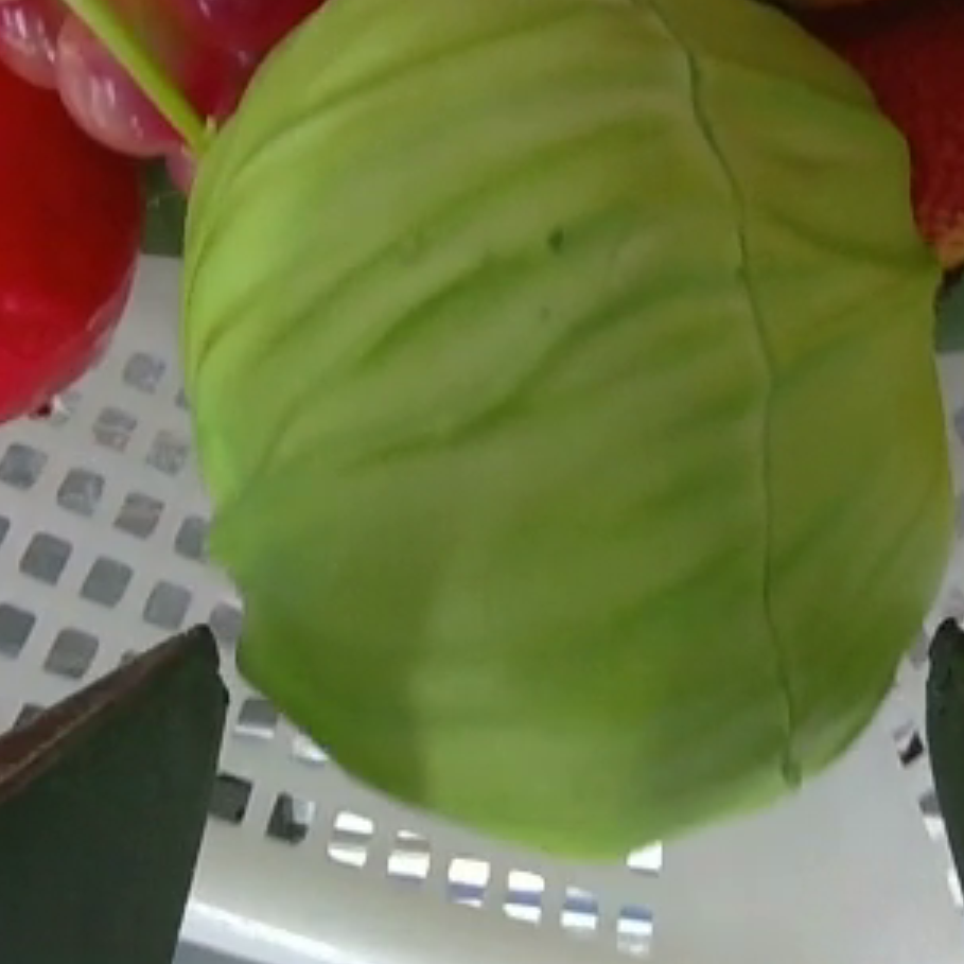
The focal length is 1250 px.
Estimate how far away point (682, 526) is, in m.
0.11
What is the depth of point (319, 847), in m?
0.20
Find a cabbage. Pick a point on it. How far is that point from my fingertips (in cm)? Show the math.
Where the fingertips would meet: pixel (570, 673), depth ≈ 14.9 cm
Cabbage: pixel (561, 287), depth ≈ 10.3 cm
Ahead = object depth - fingertip depth = 10.3 - 14.9 = -4.6 cm
Right of the fingertips ≈ 0.0 cm
Down from the fingertips ≈ -3.8 cm
Distance = √(ahead² + right² + down²) = √((-4.6)² + 0.0² + (-3.8)²) = 6.0 cm
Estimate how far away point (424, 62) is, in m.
0.11
